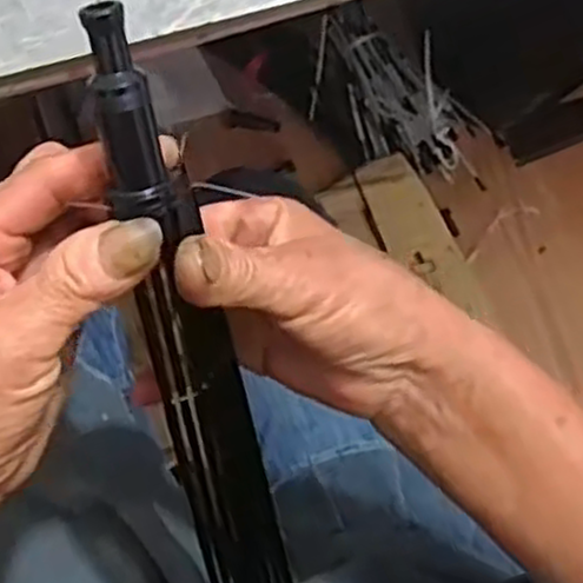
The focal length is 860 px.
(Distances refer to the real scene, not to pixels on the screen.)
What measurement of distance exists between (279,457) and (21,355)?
30.2 cm

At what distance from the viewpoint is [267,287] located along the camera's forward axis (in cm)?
29.6

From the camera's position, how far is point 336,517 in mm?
501

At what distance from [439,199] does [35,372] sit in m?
0.991

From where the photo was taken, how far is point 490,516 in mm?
343

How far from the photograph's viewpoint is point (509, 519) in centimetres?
34.1

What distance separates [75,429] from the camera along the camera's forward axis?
1.688 feet

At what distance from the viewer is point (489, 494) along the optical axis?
34.1 centimetres

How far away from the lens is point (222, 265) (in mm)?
286

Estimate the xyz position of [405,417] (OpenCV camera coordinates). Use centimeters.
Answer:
(4.1, 4.6, 33.5)

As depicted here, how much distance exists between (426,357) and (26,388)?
0.473 ft

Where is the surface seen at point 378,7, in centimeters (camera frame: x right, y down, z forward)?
(11.4, -38.0, 115.6)

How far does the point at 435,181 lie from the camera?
3.908 feet

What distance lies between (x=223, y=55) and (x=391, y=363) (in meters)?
0.897

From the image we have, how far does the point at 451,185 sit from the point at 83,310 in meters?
0.983

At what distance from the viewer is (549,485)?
1.094ft

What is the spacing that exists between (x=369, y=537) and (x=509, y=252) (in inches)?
31.31

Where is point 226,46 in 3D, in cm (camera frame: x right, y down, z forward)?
(-8.8, -33.1, 113.8)
